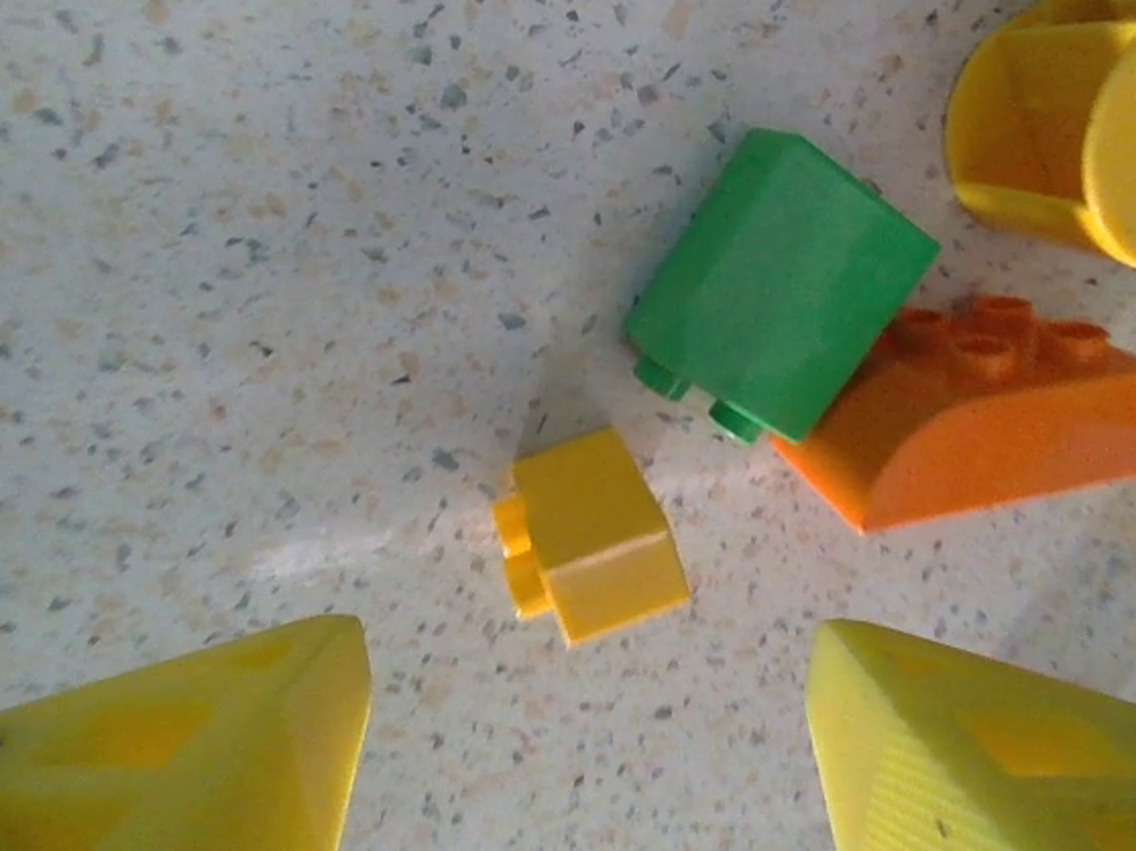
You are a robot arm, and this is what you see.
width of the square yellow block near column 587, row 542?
2.5 cm.
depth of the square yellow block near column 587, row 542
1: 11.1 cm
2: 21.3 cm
1
